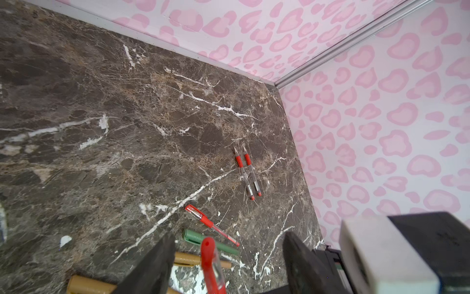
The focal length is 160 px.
the capped red pen at pixel (x=210, y=224) ahead of fingertips along the gripper's pointing direction: 154 mm.
the green pen at pixel (x=195, y=237) distance along gripper axis: 124 mm.
the capped red pen at pixel (x=210, y=224) left/right of gripper: Left.
